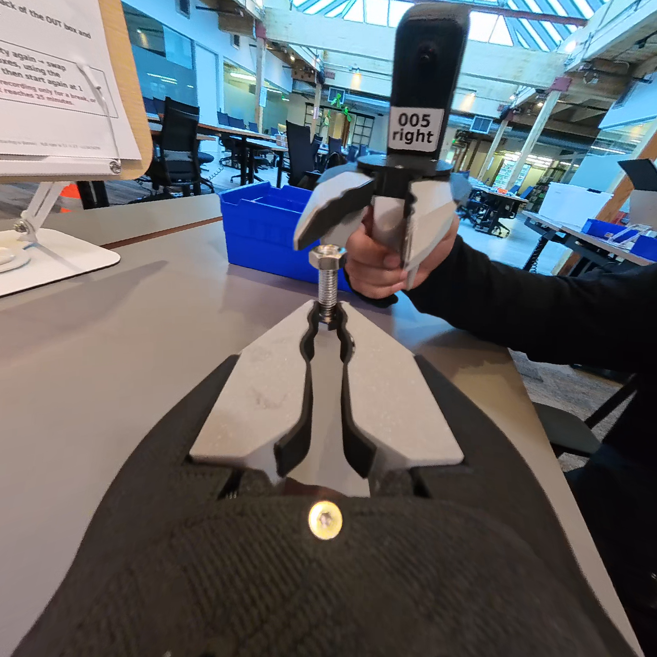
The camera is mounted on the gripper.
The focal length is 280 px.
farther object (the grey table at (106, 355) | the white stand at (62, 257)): the white stand
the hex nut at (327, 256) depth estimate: 0.127 m
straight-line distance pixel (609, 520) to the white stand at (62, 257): 0.666 m
